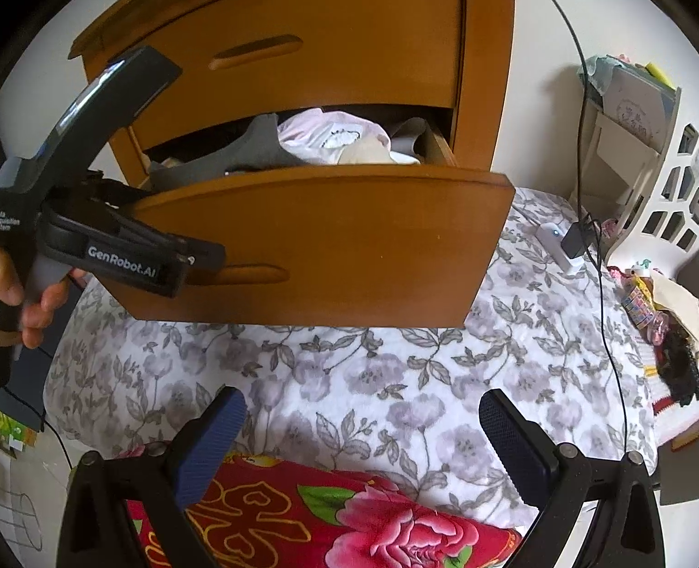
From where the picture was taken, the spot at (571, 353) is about 0.324m away.
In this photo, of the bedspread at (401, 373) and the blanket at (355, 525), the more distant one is the bedspread.
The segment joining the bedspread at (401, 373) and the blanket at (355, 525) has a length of 0.215m.
